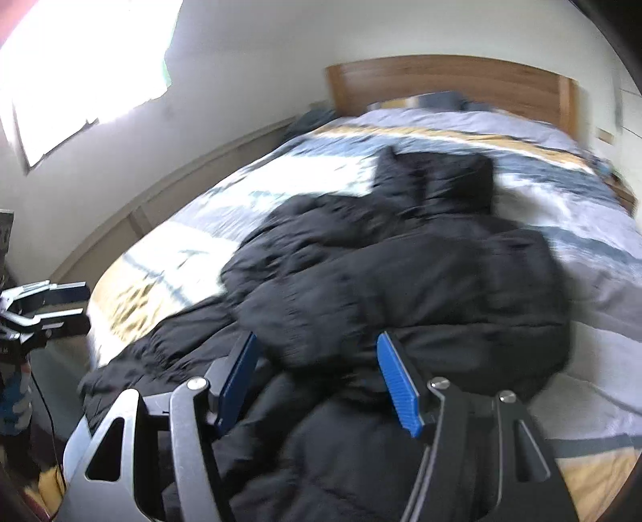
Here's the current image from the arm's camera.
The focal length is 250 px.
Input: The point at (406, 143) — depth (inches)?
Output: 35.3 in
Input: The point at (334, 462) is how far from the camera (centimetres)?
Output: 14.8 cm
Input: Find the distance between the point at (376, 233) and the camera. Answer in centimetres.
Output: 41.0 cm
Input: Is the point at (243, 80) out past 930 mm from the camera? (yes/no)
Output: yes
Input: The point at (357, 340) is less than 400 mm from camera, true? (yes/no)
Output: yes
